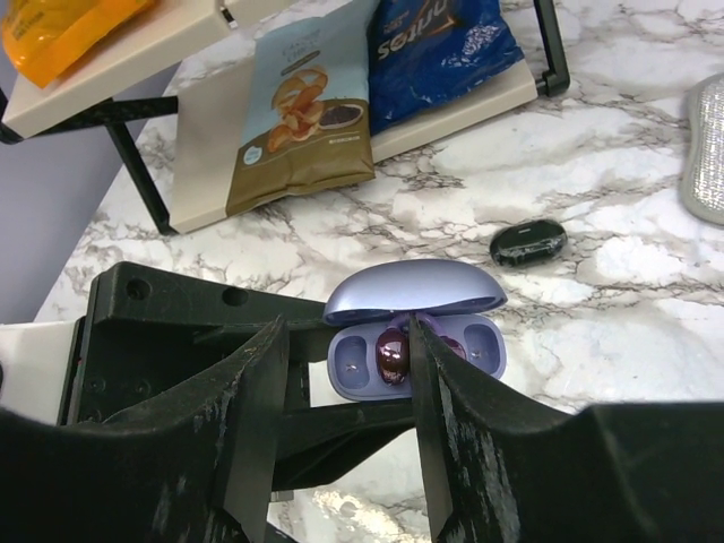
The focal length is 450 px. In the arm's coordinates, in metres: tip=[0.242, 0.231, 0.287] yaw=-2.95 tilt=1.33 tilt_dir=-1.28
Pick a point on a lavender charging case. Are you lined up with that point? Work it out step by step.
Lavender charging case: at (446, 289)
Spot straight below the gripper: (357, 340)
Error right in the image: about 0.034 m
Error up in the image: about 0.010 m
Image right, in the arm's axes = (cos(yaw), sin(yaw)) = (cos(-2.95), sin(-2.95)) = (-0.982, -0.190)
Image up, in the arm's axes = (-sin(yaw), cos(yaw)) = (0.190, -0.982)
Move = error right * image right + error up * image up = 0.034 * (-0.982, -0.190) + 0.010 * (0.190, -0.982) = (-0.031, -0.016) m
New position = tip + move = (0.242, 0.231) + (-0.031, -0.016) = (0.211, 0.215) m
Length of the move = sqrt((-0.031)^2 + (-0.016)^2) = 0.035 m
Lined up (within 0.02 m)? 0.035 >= 0.02, so no
